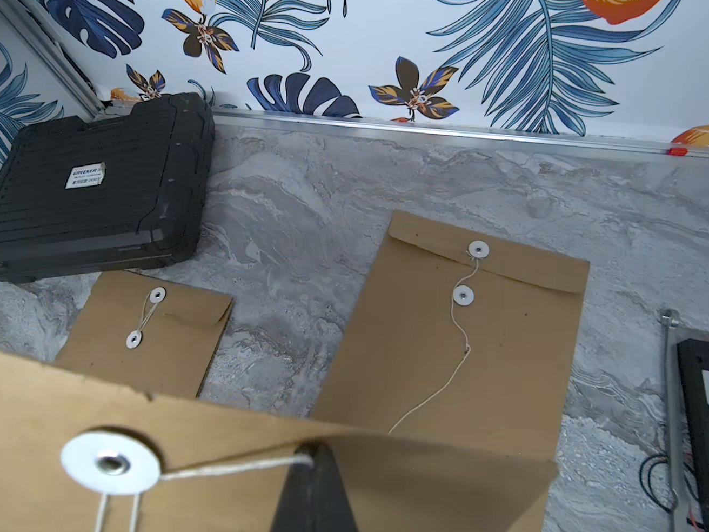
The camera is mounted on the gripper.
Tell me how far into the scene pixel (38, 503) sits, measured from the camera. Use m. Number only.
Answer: 0.100
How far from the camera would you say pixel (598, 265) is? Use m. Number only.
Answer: 0.467
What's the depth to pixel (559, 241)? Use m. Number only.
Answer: 0.486
